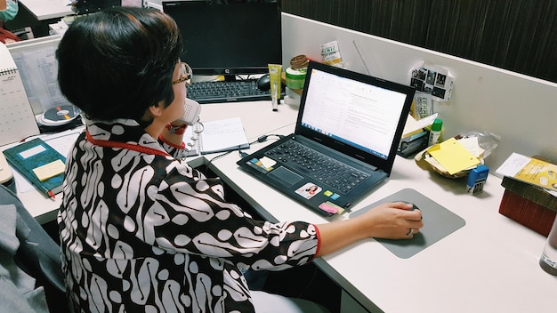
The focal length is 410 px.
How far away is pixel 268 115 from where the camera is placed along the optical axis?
66.2 inches

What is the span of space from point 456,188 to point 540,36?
0.49 metres

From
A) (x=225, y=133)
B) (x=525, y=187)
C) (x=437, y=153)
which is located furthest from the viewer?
(x=225, y=133)

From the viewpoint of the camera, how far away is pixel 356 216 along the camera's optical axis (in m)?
1.07

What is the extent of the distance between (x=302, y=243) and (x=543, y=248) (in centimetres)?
57

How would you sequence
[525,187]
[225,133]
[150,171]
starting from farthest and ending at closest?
[225,133]
[525,187]
[150,171]

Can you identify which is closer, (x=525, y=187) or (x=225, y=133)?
(x=525, y=187)

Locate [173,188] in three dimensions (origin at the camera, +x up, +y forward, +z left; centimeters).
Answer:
(-6, 77, 20)

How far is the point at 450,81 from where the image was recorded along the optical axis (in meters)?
1.27

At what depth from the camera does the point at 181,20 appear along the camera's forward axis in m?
1.80

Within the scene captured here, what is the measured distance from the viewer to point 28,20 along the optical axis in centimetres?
346

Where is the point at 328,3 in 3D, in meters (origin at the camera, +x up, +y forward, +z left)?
(0.67, 1.77, -0.22)

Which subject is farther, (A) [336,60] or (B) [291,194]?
(A) [336,60]

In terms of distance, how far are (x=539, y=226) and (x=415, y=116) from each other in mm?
540

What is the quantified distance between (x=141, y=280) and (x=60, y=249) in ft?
0.90

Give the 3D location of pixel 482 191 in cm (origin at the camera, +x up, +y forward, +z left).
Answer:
(-10, 117, -59)

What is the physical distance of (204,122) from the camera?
1.63m

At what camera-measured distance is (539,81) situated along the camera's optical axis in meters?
1.07

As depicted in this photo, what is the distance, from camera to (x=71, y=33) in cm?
78

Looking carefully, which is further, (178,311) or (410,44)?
(410,44)

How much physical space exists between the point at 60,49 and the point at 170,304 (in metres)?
0.56

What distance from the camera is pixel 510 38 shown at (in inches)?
48.3

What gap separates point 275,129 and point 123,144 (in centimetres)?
81
